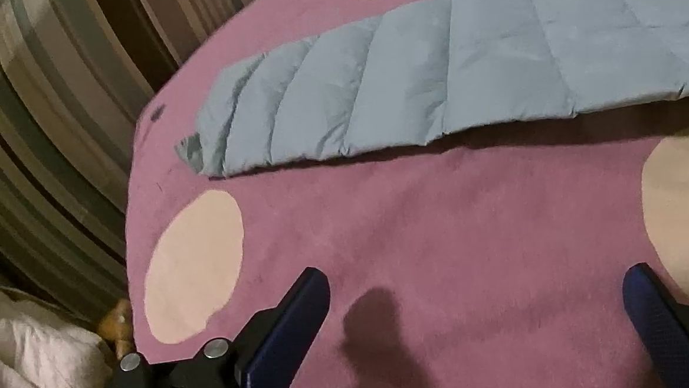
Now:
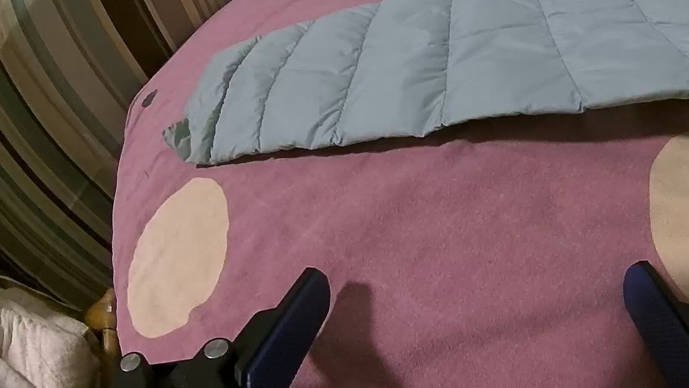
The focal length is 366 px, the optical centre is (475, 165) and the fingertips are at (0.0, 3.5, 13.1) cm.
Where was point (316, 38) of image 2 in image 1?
[321, 52]
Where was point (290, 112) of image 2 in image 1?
[299, 125]
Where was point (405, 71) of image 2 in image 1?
[407, 82]
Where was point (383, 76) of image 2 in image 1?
[386, 88]
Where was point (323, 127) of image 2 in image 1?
[331, 139]
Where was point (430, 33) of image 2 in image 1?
[430, 44]
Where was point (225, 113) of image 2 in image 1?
[235, 127]
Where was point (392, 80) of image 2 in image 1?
[395, 91]
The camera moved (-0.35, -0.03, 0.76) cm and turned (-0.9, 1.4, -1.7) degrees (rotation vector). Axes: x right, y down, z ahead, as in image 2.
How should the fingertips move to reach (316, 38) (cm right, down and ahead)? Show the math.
In image 1: (321, 52)
Lens distortion: too large to triangulate
Depth ≈ 19.5 cm
Right of the camera ≈ -9.5 cm
Down from the camera ≈ -7.6 cm
Offset = (right, down, depth) - fingertips = (-9.5, -7.6, 19.5) - (0.0, 3.5, 13.1) = (-9.5, -11.1, 6.4) cm
Is that point where the fingertips would close? no
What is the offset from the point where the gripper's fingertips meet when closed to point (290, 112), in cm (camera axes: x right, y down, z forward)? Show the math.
In image 1: (299, 125)
Lens distortion: too large to triangulate
Depth ≈ 16.1 cm
Right of the camera ≈ -9.0 cm
Down from the camera ≈ -2.6 cm
Offset = (right, down, depth) - fingertips = (-9.0, -2.6, 16.1) - (0.0, 3.5, 13.1) = (-9.0, -6.1, 3.0) cm
Is that point where the fingertips would close? no
